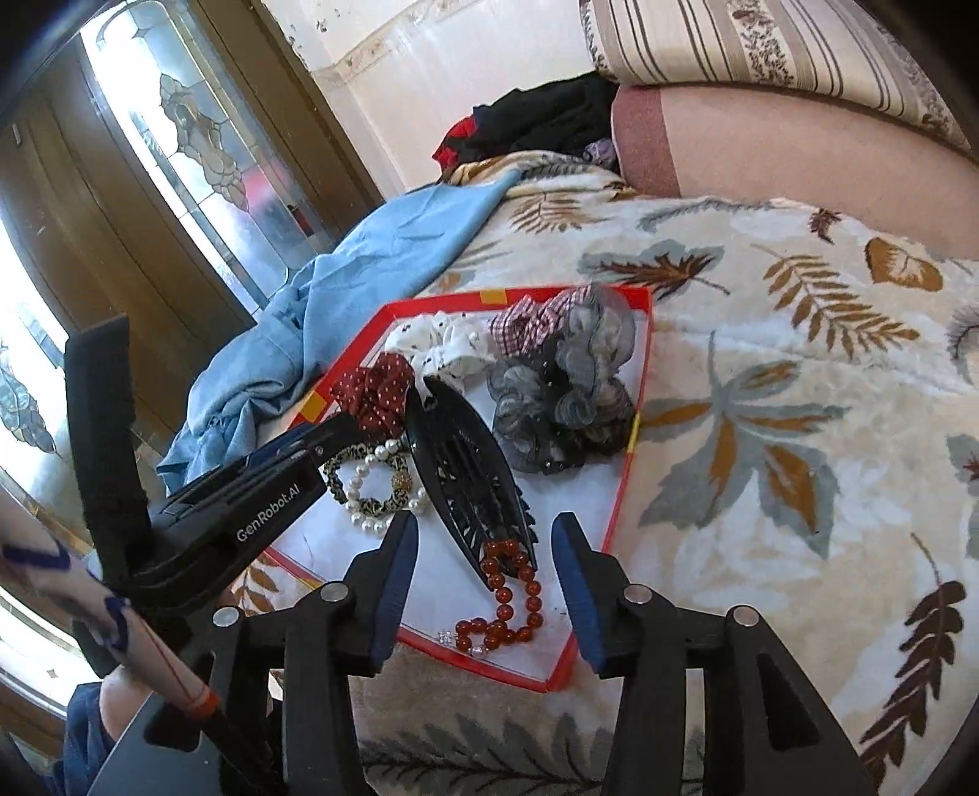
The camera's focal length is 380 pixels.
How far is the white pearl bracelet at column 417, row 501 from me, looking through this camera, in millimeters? About 217 mm.
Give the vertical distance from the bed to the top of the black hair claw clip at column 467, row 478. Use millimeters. Its top is 68 mm up.
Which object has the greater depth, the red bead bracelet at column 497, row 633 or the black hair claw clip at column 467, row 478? The black hair claw clip is deeper.
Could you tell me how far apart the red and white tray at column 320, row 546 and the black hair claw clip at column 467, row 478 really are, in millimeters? 130 mm or so.
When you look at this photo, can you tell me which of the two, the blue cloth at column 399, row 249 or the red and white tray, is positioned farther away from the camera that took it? Farther: the blue cloth
